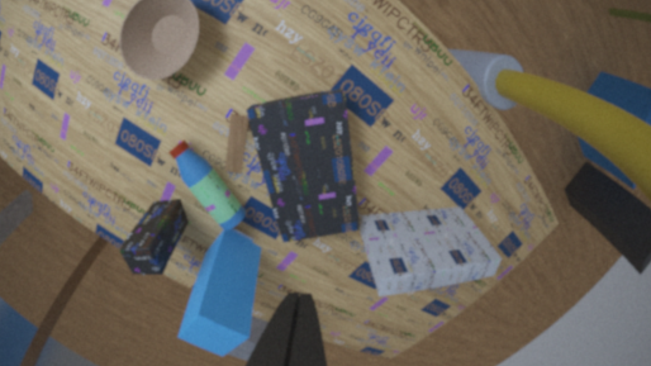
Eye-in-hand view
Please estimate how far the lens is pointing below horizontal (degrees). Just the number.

62

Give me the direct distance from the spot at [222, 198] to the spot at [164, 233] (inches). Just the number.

4

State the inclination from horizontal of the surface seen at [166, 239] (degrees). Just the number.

90

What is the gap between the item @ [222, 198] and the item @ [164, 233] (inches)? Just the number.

2

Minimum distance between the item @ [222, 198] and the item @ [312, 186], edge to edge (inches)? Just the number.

2

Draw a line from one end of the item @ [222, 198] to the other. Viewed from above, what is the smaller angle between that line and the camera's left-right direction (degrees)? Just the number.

62

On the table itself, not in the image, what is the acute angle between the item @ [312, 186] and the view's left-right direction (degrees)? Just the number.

82

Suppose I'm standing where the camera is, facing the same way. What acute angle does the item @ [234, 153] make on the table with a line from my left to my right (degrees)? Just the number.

76

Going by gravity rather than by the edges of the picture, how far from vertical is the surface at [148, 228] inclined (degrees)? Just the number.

0

